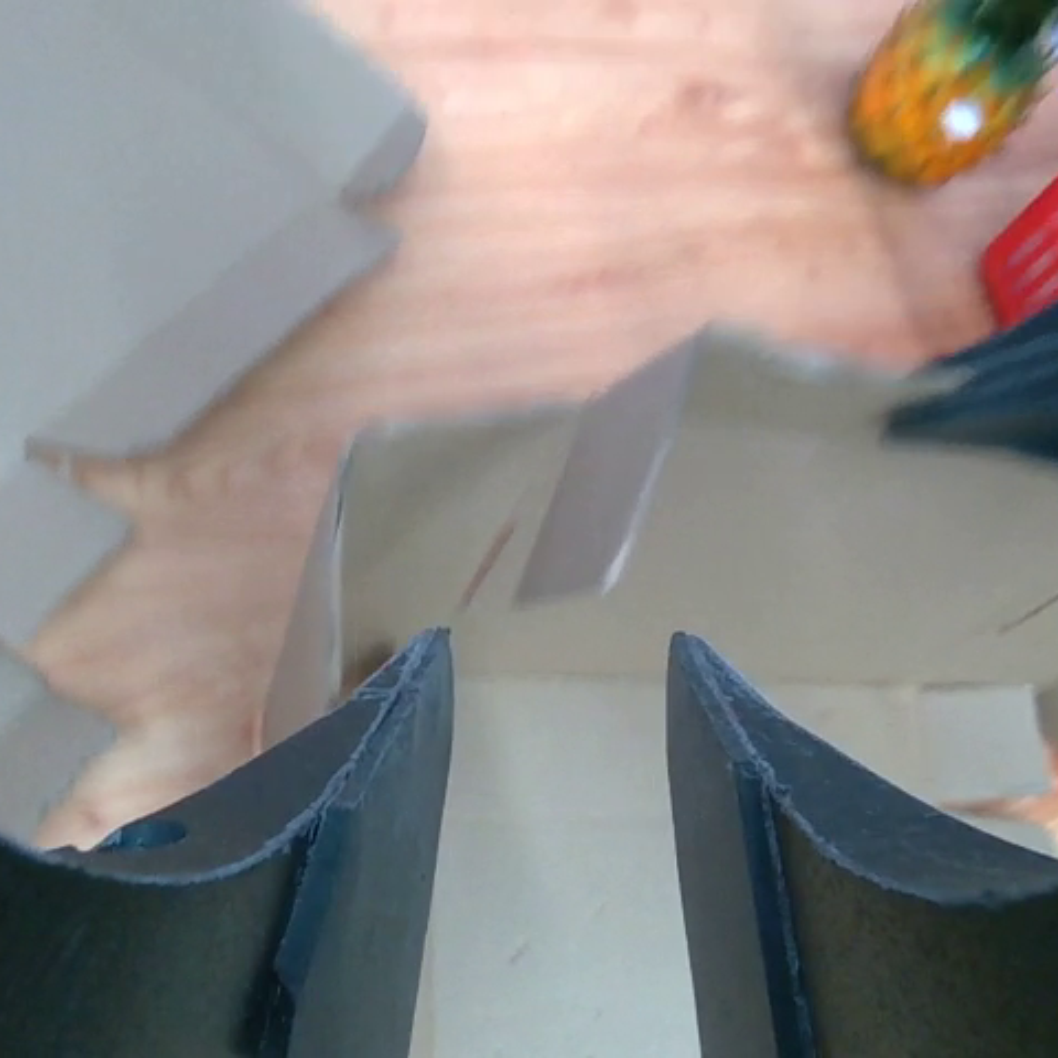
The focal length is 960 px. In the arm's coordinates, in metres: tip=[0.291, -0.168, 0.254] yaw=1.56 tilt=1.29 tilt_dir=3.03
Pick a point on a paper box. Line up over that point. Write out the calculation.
Paper box: pixel (959, 600)
Spot straight below the gripper: (332, 808)
Gap right in the picture ≈ 0.227 m
Gap up in the picture ≈ 0.083 m
Picture right, in the arm's axes = (cos(yaw), sin(yaw)) = (cos(1.56), sin(1.56)) = (0.011, 1.000)
Picture up, in the arm's axes = (-sin(yaw), cos(yaw)) = (-1.000, 0.011)
Move = gap right · picture right + gap up · picture up = 0.227 · (0.011, 1.000) + 0.083 · (-1.000, 0.011) = (-0.081, 0.228) m
Target = tip + move = (0.291, -0.168) + (-0.081, 0.228) = (0.210, 0.060) m
Distance to move = √((-0.081)² + 0.228²) = 0.242 m
Lined up before the move (within 0.02 m)? 0.242 ≥ 0.02, so no
